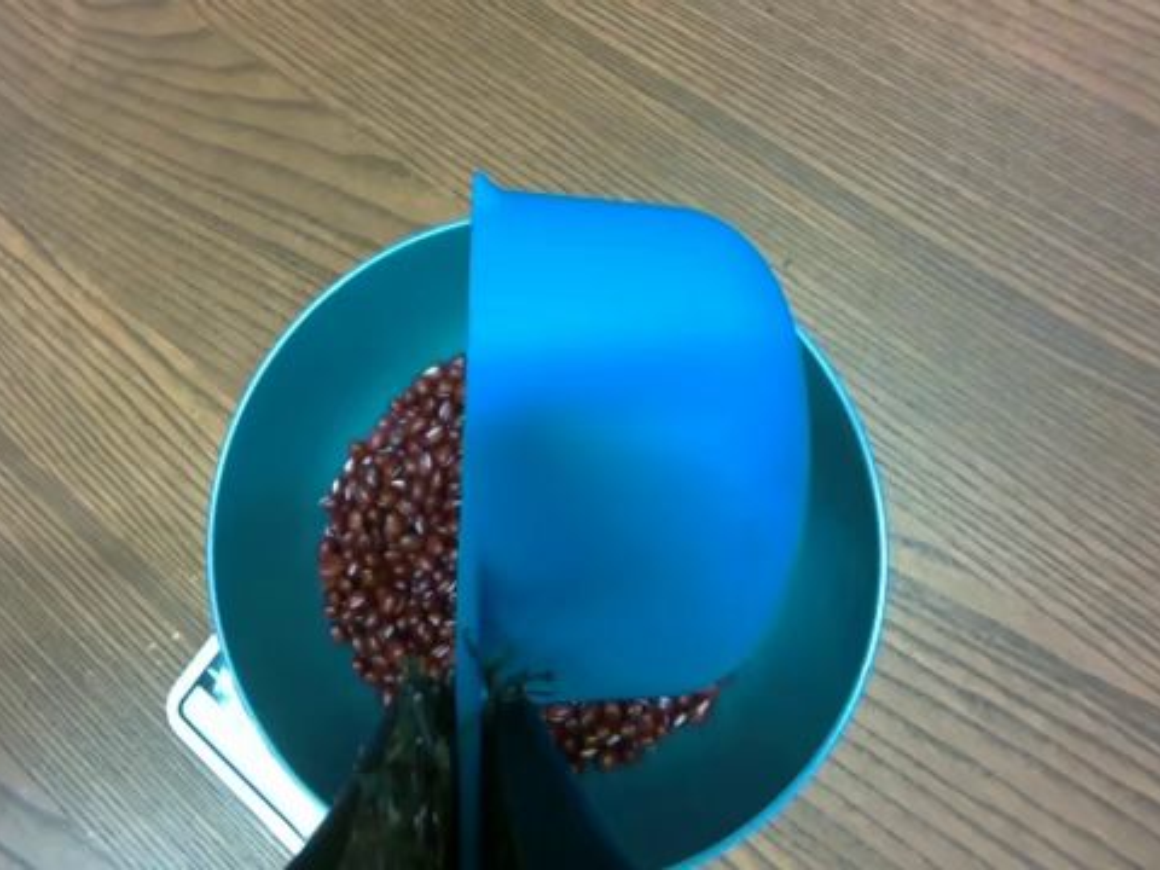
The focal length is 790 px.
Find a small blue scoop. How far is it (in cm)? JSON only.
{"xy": [636, 397], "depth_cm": 9.9}
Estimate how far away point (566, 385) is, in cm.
9.8
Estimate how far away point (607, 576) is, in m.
0.100
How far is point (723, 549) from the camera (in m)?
0.102
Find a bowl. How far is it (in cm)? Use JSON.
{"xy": [721, 774], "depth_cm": 20.2}
